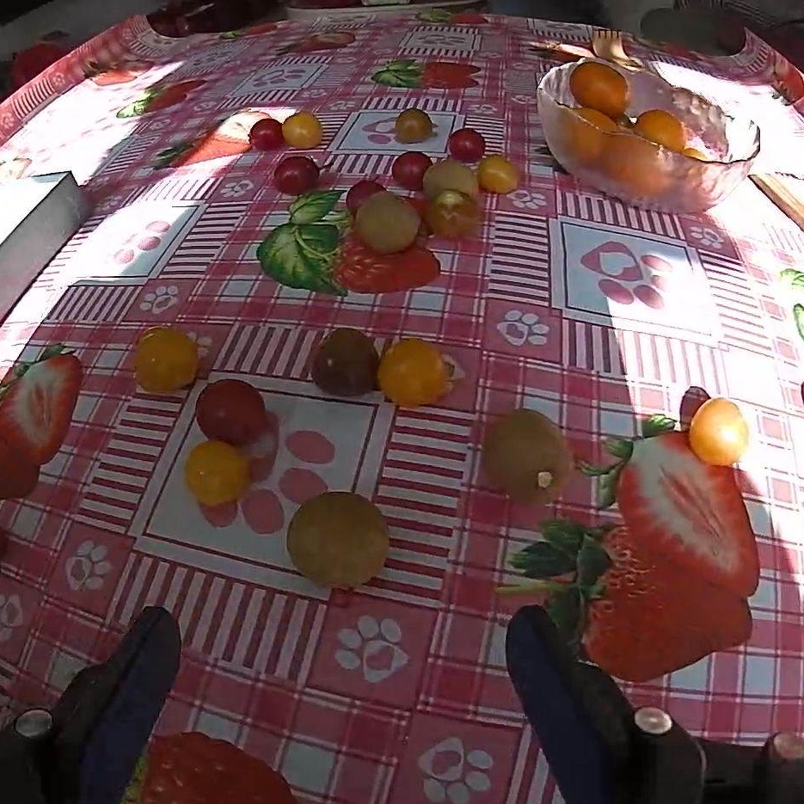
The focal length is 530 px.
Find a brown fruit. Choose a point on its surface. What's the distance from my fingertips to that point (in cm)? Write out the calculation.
Where the fingertips would meet: at (345, 624), depth ~ 12.9 cm
Brown fruit: at (337, 541), depth ~ 13.2 cm
Forward = object depth - fingertip depth = 13.2 - 12.9 = 0.3 cm
Right of the fingertips ~ -0.2 cm
Down from the fingertips ~ -2.1 cm
Distance = sqrt(forward**2 + right**2 + down**2) = sqrt(0.3**2 + (-0.2)**2 + (-2.1)**2) = 2.1 cm
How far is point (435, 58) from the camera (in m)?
0.341
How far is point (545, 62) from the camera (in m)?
0.326
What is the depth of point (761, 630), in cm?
11.6
